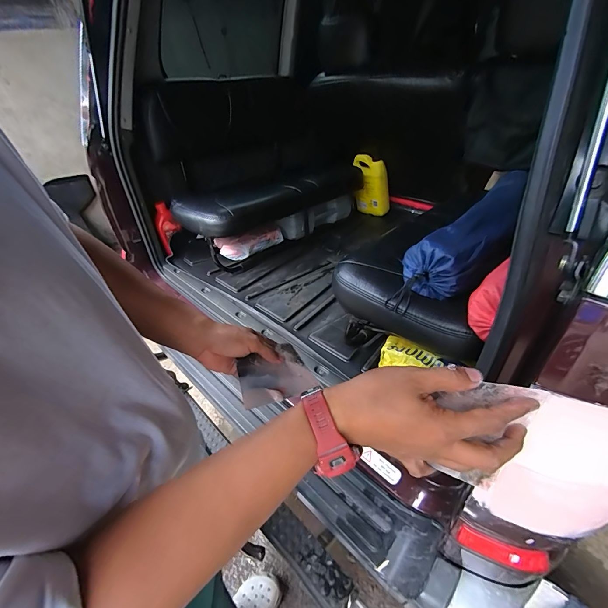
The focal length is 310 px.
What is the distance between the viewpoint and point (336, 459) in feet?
0.911

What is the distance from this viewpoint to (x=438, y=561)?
496mm

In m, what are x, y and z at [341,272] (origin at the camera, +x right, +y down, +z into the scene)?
(0.085, -0.070, 0.694)

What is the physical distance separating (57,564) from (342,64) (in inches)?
60.79

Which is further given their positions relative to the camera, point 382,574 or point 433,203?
point 433,203

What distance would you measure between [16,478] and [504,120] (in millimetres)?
1160

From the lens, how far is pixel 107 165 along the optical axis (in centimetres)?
106.0

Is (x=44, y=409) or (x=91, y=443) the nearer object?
(x=44, y=409)

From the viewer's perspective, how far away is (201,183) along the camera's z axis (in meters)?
1.290

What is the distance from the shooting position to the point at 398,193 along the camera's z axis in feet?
4.911

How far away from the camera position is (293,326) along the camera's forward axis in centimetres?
91.4

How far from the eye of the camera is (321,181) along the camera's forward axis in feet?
5.000

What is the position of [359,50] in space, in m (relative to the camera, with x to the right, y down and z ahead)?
(0.203, -0.929, 1.140)

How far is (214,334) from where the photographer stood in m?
0.451

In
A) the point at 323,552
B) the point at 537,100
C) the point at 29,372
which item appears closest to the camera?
the point at 29,372

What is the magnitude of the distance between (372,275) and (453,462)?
43.0 centimetres

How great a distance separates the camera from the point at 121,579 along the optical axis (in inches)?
7.84

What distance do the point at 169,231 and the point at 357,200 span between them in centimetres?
90.5

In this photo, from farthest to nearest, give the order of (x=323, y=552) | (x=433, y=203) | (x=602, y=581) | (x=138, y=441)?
(x=433, y=203) → (x=602, y=581) → (x=323, y=552) → (x=138, y=441)

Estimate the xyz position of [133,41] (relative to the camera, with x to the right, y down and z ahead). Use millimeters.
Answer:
(-499, -770, 910)

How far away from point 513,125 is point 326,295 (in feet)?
2.275

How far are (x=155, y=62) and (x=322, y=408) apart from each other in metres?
1.247

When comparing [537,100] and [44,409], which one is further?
[537,100]
